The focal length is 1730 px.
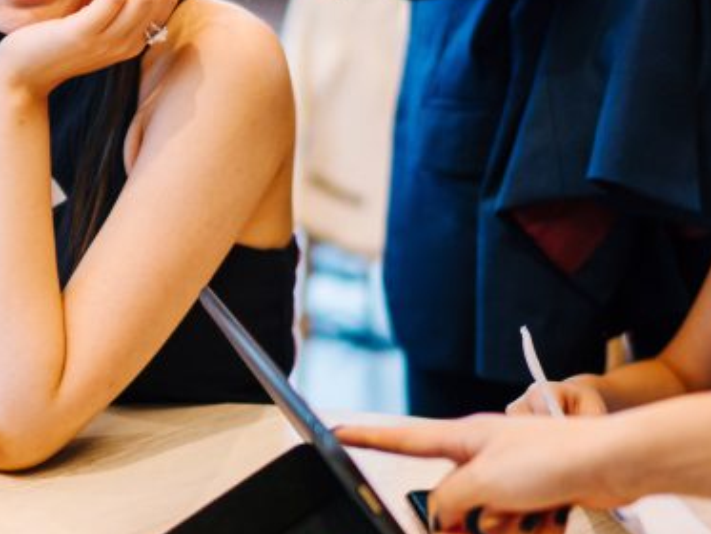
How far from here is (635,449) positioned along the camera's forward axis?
1185mm

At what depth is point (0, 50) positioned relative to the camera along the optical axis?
1.66 meters

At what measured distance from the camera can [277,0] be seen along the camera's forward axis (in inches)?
284

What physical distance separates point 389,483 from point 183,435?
8.4 inches

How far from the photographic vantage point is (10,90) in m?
1.64

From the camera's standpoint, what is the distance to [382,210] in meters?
3.18

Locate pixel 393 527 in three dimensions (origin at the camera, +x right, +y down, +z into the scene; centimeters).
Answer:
(2, 17, 115)

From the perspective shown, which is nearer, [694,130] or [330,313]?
[694,130]

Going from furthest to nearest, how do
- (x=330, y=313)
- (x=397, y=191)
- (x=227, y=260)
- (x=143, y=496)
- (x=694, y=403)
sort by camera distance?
1. (x=330, y=313)
2. (x=397, y=191)
3. (x=227, y=260)
4. (x=143, y=496)
5. (x=694, y=403)

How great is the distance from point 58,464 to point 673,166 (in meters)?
0.78

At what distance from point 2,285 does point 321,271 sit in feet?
8.67

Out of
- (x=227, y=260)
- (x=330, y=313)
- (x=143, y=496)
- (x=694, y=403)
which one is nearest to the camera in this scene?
(x=694, y=403)

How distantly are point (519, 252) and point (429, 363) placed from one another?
24 centimetres

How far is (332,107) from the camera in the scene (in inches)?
126

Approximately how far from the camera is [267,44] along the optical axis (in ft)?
5.75

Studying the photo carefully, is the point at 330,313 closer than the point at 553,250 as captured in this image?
No

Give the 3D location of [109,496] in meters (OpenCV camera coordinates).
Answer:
(-0.22, 0.20, 1.54)

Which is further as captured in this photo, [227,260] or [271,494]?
[227,260]

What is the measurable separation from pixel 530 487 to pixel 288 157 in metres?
0.69

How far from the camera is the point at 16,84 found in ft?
5.38

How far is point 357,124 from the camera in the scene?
3.18 meters

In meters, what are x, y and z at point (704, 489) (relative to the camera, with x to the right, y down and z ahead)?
(0.23, 0.14, 1.19)

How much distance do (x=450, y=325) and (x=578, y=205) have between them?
25 cm
